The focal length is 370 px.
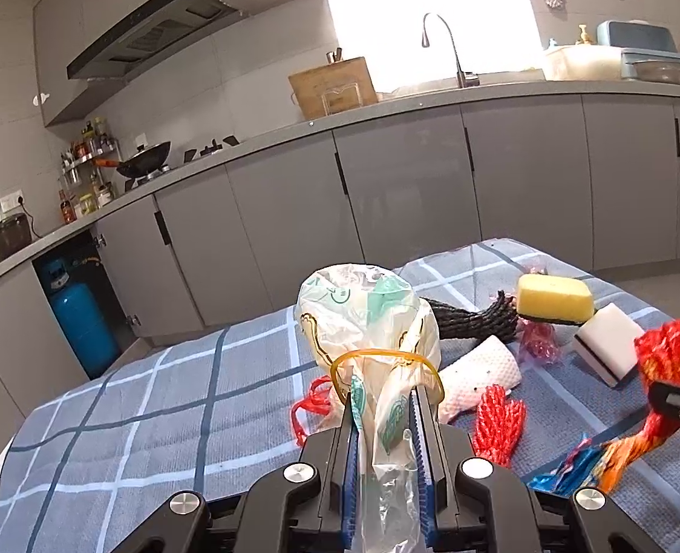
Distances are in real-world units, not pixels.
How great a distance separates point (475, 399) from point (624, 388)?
0.129 m

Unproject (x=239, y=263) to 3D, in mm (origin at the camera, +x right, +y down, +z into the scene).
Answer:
(-407, -57, 1475)

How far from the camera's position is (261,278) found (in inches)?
58.42

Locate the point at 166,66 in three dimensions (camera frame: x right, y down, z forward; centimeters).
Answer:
(-101.7, -120.4, 173.2)

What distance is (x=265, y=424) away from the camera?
1.046 feet

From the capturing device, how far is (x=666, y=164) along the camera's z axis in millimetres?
920

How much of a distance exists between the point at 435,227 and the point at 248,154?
2.354 feet

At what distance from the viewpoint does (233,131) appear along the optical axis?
1.816 metres

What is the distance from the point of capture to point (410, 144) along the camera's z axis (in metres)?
1.150

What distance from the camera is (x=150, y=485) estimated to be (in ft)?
0.899

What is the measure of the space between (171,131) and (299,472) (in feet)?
7.323

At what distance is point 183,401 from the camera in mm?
390

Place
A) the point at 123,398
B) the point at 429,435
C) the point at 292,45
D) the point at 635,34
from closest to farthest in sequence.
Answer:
the point at 429,435 < the point at 123,398 < the point at 635,34 < the point at 292,45

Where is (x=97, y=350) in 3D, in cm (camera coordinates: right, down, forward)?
(-122.8, 33.4, 155.8)

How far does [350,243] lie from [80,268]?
1.415 meters

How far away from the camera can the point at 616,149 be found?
3.169 feet

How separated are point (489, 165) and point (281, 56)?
1.181m

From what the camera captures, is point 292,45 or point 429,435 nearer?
point 429,435

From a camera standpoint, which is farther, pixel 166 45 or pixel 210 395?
pixel 166 45

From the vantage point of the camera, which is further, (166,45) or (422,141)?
(166,45)

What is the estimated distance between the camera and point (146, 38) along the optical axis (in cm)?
144.4

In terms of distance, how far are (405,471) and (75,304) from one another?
6.266 ft

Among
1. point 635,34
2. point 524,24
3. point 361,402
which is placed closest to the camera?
point 361,402
